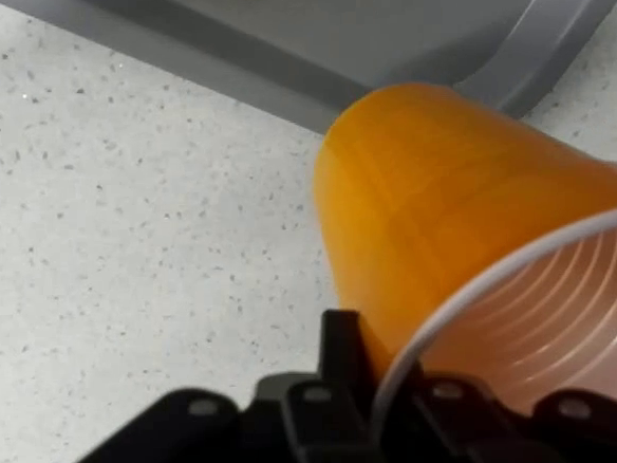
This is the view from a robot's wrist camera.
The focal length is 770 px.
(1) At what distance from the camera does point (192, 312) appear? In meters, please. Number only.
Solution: 0.362
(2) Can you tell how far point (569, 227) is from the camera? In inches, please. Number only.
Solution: 5.2
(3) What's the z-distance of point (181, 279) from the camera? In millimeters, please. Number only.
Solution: 350
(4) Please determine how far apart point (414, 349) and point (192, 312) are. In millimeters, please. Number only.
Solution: 235
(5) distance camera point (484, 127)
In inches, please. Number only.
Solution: 7.3
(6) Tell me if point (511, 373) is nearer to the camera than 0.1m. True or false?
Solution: False.
